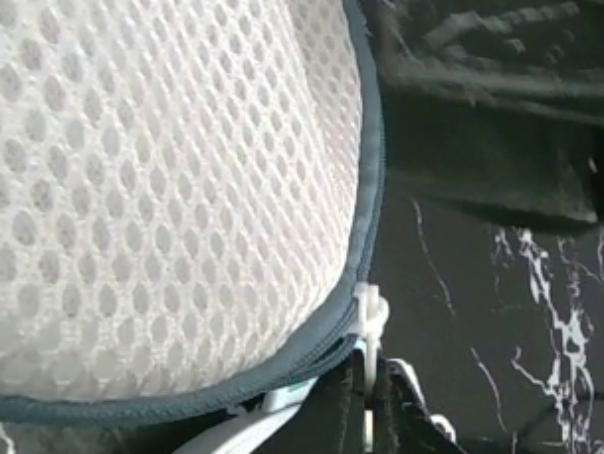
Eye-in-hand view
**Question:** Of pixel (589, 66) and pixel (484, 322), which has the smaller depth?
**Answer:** pixel (589, 66)

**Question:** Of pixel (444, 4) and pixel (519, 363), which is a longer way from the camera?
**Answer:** pixel (519, 363)

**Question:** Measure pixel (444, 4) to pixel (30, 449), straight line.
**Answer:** 17.1 centimeters

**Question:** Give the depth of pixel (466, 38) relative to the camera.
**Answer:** 13.5 centimeters

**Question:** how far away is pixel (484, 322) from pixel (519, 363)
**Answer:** 4.2 centimeters

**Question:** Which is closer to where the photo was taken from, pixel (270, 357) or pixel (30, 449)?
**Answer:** pixel (270, 357)

